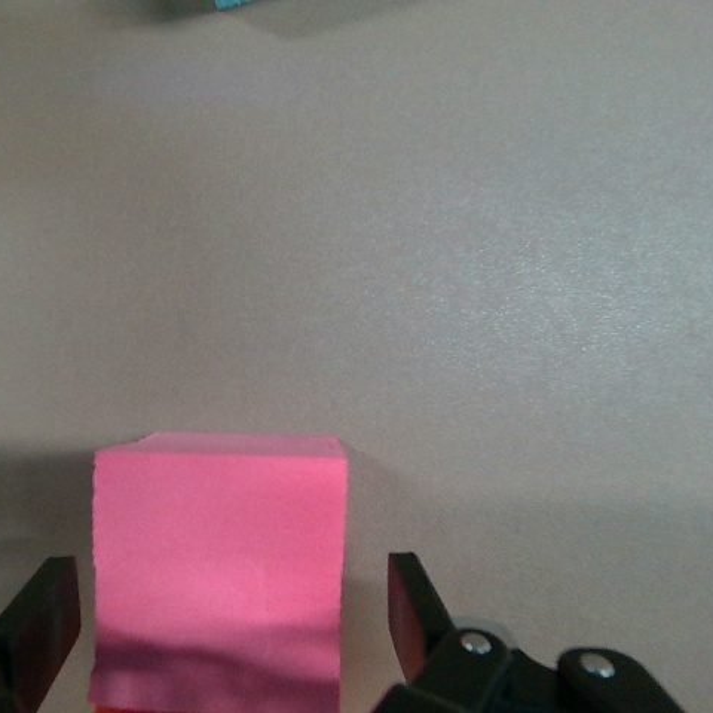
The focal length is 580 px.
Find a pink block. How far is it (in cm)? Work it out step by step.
Pixel: (220, 528)
Opposite edges: (97, 571), (340, 575)
Apparent span = √((340 - 97)² + (575 - 571)²) = 243 px
True span ≈ 5.6 cm
Depth = focal length × true span / apparent span = 580 × 5.6 / 243 = 13.4 cm
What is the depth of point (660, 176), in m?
0.189
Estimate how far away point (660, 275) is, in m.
0.188
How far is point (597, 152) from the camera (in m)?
0.191
